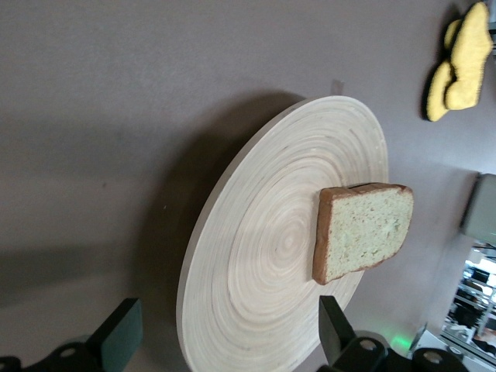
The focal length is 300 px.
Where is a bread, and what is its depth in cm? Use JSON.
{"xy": [363, 229], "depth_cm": 35.3}
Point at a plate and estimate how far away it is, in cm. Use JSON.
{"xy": [263, 263], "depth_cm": 29.5}
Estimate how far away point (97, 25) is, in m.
0.155
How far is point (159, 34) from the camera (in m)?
0.178
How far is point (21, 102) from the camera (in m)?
0.142
